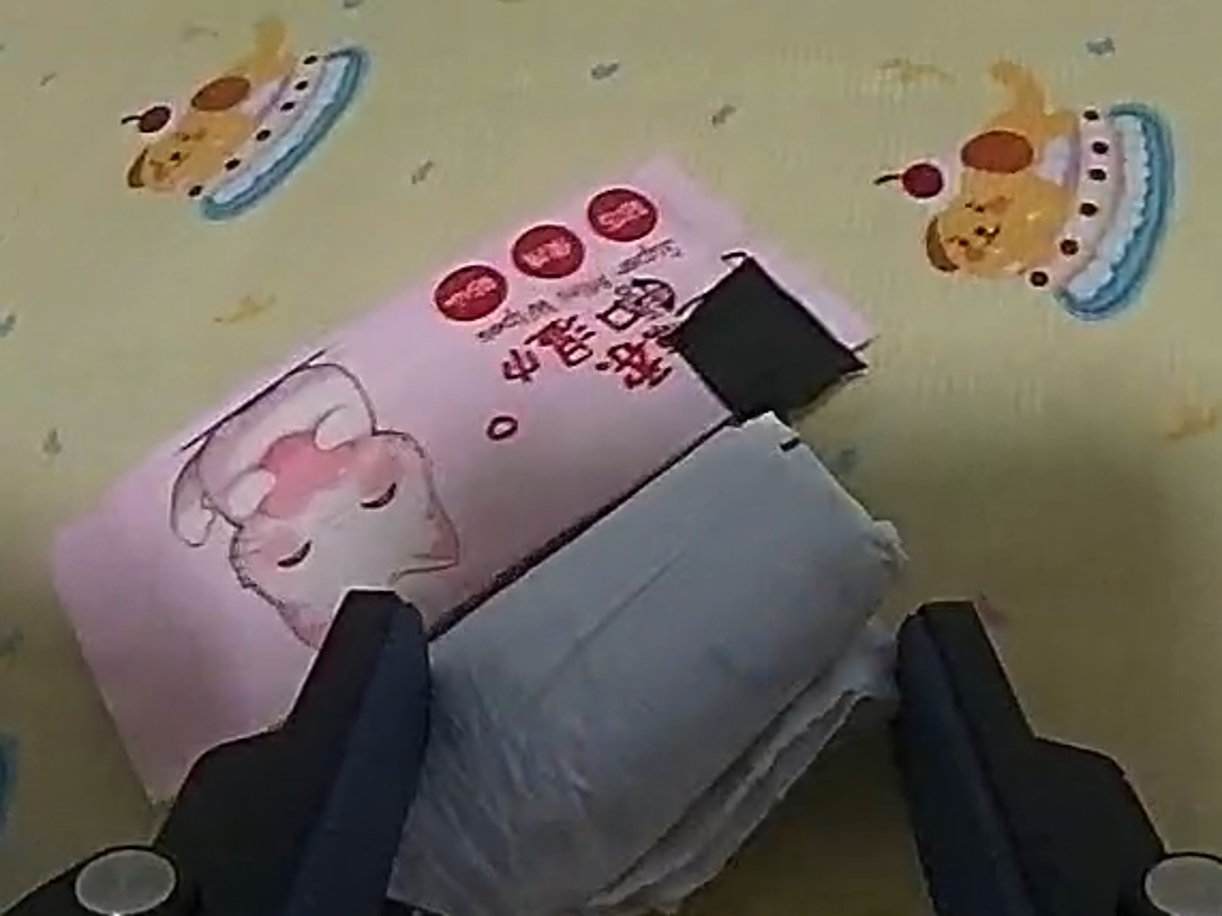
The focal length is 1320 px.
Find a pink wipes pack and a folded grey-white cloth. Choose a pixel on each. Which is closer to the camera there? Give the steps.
Pink wipes pack: pixel (437, 461), depth ≈ 14.0 cm
Folded grey-white cloth: pixel (673, 675), depth ≈ 11.2 cm
Comparison: 11.2 < 14.0
Closer: folded grey-white cloth
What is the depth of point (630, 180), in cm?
17.3
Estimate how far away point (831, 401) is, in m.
0.15
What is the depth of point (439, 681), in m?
0.11
